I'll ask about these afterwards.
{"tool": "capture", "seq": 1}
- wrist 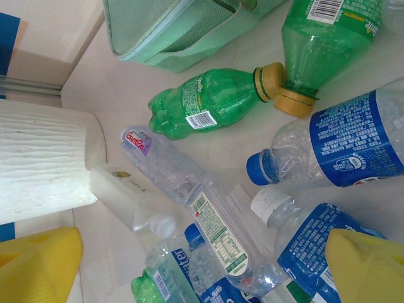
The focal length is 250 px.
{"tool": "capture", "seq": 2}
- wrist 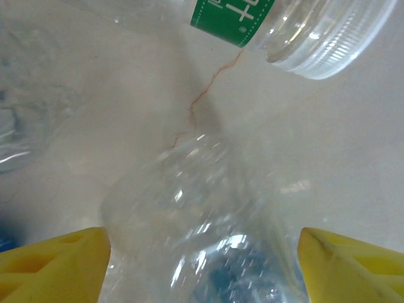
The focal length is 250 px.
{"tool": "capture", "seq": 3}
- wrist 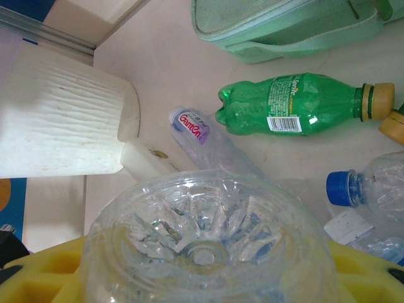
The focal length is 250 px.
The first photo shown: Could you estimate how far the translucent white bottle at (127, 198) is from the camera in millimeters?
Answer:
348 millimetres.
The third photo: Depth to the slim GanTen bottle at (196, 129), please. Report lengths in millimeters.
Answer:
315 millimetres.
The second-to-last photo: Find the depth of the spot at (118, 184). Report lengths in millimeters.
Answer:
130 millimetres.
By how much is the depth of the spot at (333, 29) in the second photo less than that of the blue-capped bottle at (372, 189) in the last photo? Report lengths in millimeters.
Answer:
113 millimetres.
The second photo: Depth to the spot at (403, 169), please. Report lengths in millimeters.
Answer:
116 millimetres.
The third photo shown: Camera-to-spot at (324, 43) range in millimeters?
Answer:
219 millimetres.
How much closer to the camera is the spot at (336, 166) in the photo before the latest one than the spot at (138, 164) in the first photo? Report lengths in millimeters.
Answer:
212 millimetres.
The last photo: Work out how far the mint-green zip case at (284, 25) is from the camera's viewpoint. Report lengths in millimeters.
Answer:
223 millimetres.
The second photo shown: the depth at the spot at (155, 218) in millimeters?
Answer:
135 millimetres.
